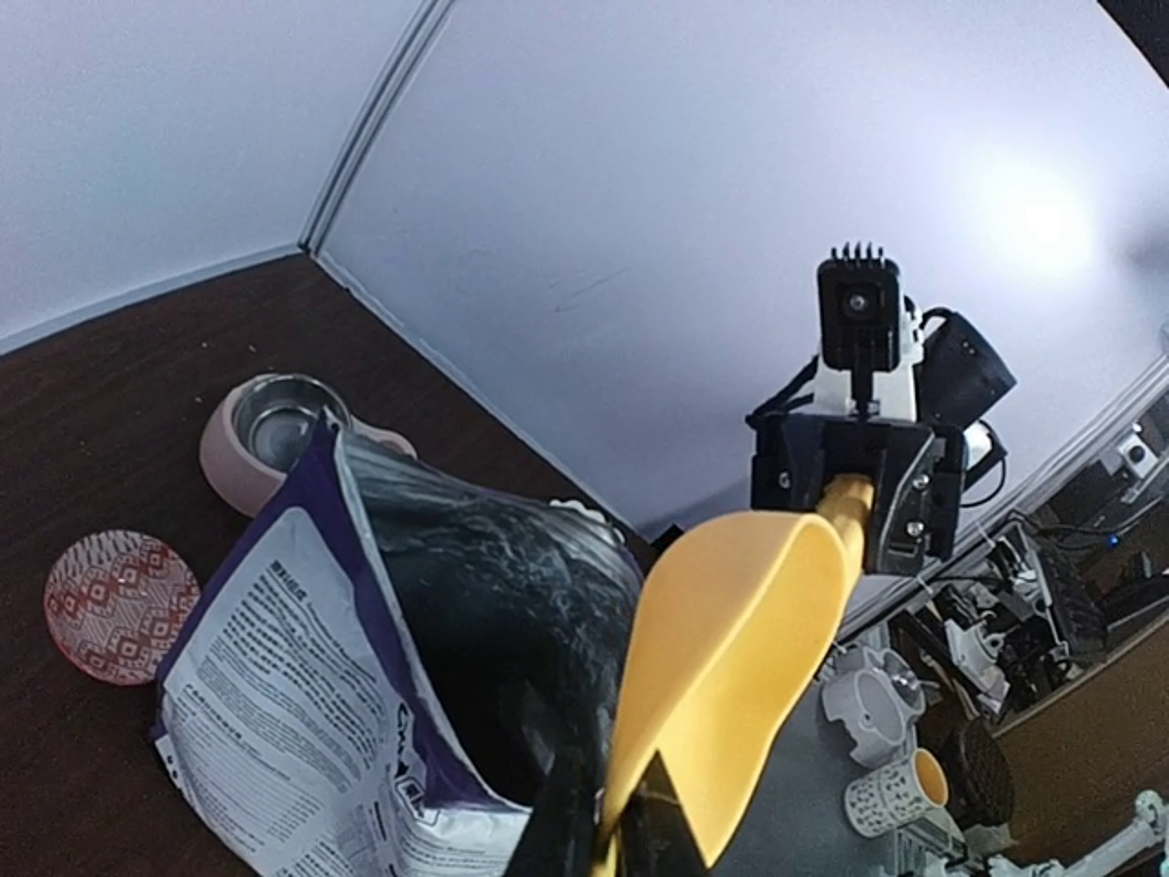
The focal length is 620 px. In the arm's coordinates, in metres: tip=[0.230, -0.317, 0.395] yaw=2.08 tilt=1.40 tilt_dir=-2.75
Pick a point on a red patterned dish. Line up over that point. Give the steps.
Red patterned dish: at (119, 589)
Going straight down, the gripper lands at: (607, 776)
Gap right in the image ≈ -0.195 m
Gap up in the image ≈ 0.180 m
Image right, in the arm's axes = (cos(yaw), sin(yaw)) = (cos(2.08), sin(2.08)) = (-0.487, 0.873)
Image up, in the arm's axes = (-sin(yaw), cos(yaw)) = (-0.873, -0.487)
Move = gap right · image right + gap up · image up = -0.195 · (-0.487, 0.873) + 0.180 · (-0.873, -0.487) = (-0.062, -0.258) m
New position = tip + move = (0.230, -0.317) + (-0.062, -0.258) = (0.168, -0.575) m
Distance to move = √((-0.062)² + (-0.258)²) = 0.265 m
Lined up to begin with (within 0.02 m)? 0.265 ≥ 0.02, so no
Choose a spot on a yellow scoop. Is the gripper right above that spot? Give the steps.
Yellow scoop: at (740, 611)
Going straight down, the gripper lands at: (607, 776)
Gap right in the image ≈ 0.010 m
Gap up in the image ≈ 0.023 m
Image right, in the arm's axes = (cos(yaw), sin(yaw)) = (cos(2.08), sin(2.08)) = (-0.487, 0.873)
Image up, in the arm's axes = (-sin(yaw), cos(yaw)) = (-0.873, -0.487)
Move = gap right · image right + gap up · image up = 0.010 · (-0.487, 0.873) + 0.023 · (-0.873, -0.487) = (-0.025, -0.002) m
New position = tip + move = (0.230, -0.317) + (-0.025, -0.002) = (0.205, -0.319) m
Distance to move = √((-0.025)² + (-0.002)²) = 0.025 m
Lined up (within 0.02 m)? 0.025 ≥ 0.02, so no
